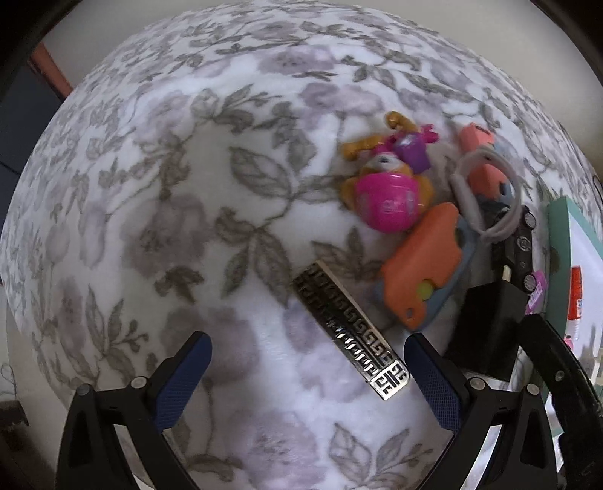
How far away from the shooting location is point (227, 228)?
12.7 cm

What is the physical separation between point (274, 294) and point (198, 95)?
0.602ft

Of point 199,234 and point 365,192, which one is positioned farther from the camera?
point 199,234

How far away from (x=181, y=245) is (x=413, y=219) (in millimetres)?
131

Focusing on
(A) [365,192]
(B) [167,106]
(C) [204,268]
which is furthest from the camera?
(B) [167,106]

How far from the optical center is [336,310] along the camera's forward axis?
106 mm

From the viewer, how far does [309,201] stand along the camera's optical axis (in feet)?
0.426

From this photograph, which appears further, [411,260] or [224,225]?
[224,225]

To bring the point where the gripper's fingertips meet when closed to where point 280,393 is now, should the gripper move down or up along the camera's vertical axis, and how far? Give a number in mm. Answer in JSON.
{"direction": "down", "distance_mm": 35}

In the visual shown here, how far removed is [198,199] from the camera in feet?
0.428

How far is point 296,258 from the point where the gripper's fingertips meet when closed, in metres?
0.039

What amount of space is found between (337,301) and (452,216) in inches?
3.11

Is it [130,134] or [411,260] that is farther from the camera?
[130,134]

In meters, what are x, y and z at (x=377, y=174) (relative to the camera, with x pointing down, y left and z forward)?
(-0.040, -0.032, 0.094)

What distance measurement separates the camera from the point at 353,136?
0.138m

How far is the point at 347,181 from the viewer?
121 millimetres

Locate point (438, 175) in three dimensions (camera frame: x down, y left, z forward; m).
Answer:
(-0.062, -0.093, 0.134)

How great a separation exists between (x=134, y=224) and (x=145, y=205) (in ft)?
0.052

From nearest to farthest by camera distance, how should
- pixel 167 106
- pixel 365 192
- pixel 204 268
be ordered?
pixel 365 192 → pixel 204 268 → pixel 167 106

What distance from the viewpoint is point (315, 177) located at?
0.133m

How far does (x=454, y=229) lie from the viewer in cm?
10.7

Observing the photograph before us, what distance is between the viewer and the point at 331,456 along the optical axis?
105mm

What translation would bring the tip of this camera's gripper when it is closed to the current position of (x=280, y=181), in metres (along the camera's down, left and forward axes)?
(-0.085, 0.015, 0.002)

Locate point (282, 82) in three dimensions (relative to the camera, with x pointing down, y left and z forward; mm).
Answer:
(-152, 19, 147)

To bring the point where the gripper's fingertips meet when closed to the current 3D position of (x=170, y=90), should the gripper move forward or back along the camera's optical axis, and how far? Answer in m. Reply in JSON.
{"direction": "forward", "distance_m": 0.020}

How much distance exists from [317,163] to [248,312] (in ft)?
0.319
